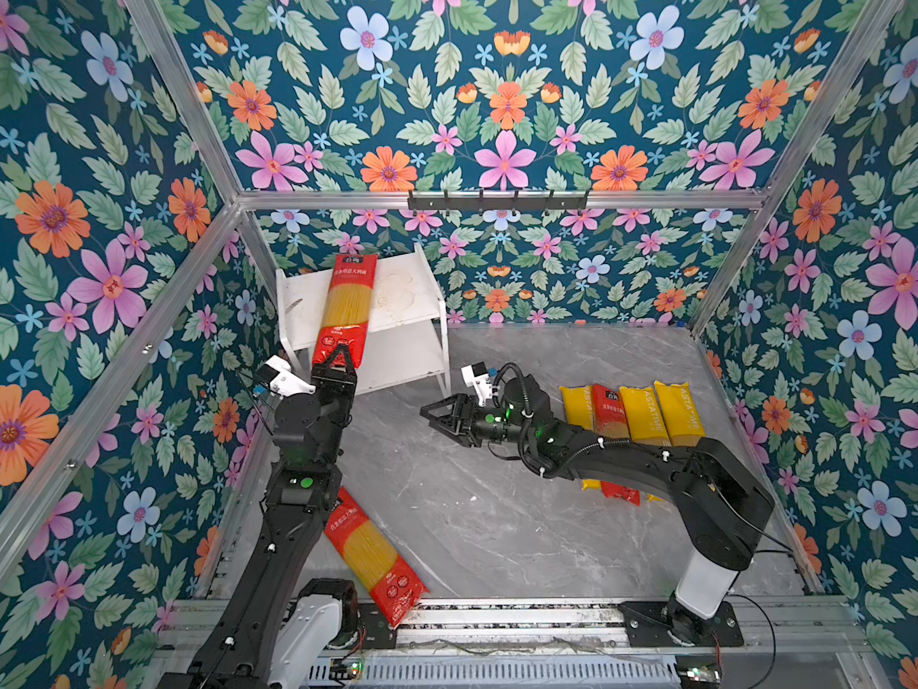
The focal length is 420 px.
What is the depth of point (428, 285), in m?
0.821
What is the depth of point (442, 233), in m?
1.040
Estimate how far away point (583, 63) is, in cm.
75.3
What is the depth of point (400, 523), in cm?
88.8
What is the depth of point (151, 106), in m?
0.738
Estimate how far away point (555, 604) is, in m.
0.790
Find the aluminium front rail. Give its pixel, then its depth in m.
(814, 628), 0.762 m
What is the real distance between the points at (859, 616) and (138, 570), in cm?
127.3
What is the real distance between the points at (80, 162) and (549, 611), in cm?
104.9
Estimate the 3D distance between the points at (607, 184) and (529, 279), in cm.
30.9
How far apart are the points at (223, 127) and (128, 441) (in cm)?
62.6
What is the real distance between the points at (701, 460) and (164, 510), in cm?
90.2
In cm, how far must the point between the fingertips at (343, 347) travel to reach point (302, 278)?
23.0
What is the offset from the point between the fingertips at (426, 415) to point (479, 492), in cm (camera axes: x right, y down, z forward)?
10.0, 18.7, 15.0
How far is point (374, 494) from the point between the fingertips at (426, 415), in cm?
28.4
